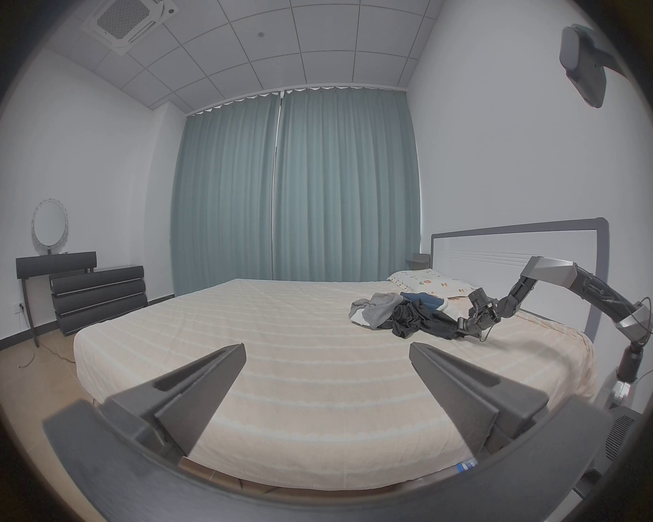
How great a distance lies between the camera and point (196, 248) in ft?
6.60

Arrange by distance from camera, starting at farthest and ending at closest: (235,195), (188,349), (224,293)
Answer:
(235,195)
(224,293)
(188,349)

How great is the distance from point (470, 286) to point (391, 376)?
0.98 meters

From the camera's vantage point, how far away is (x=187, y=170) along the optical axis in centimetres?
192.6

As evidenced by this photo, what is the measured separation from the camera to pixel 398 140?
1780 mm

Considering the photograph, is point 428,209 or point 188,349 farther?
point 428,209

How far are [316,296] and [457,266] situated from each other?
3.566 ft

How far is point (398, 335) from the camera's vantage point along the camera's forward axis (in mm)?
581

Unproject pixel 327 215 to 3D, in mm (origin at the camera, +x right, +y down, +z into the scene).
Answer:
(22, -494, 1896)

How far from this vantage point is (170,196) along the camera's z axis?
1.93 m

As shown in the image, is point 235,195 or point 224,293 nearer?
point 224,293

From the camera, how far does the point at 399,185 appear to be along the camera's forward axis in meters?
1.84

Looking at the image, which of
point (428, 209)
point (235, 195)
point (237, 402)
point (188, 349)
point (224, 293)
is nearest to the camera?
point (237, 402)

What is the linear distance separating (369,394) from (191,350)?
531 mm

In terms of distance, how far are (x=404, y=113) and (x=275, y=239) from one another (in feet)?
7.56

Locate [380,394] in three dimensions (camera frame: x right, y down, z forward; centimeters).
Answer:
(12.1, 29.8, 32.5)

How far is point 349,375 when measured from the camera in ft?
1.30

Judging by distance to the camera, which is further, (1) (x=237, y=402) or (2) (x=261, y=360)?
(2) (x=261, y=360)

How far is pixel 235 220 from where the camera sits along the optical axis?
1949 millimetres

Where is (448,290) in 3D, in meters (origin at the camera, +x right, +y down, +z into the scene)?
(0.774, 0.187, 0.967)

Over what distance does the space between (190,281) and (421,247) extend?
3.00m

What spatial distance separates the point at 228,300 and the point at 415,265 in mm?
1778

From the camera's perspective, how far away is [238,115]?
1834 mm
